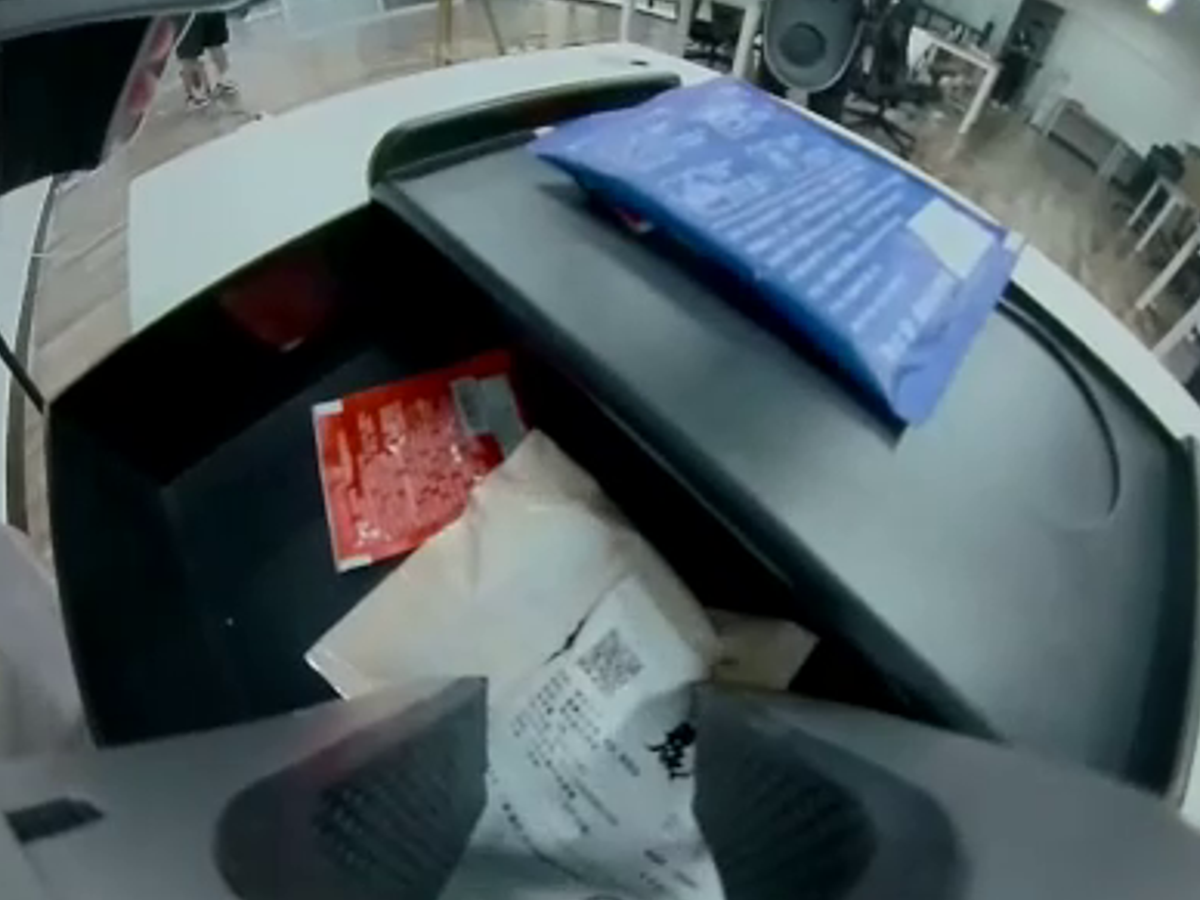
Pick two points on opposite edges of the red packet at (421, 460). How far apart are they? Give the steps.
Actual span ~ 6.5 cm
Endpoints: (323, 490), (521, 431)
Span in pixels = sqrt((521 - 323)**2 + (490 - 431)**2) = 207 px
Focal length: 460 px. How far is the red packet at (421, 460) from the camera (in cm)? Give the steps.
Depth = focal length * actual span / span in pixels = 460 * 6.5 / 207 = 14.4 cm
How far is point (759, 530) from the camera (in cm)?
7.4
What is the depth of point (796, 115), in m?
0.135
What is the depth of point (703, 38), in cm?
237.9
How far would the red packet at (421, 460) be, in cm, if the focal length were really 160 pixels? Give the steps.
Depth = focal length * actual span / span in pixels = 160 * 6.5 / 207 = 5.0 cm
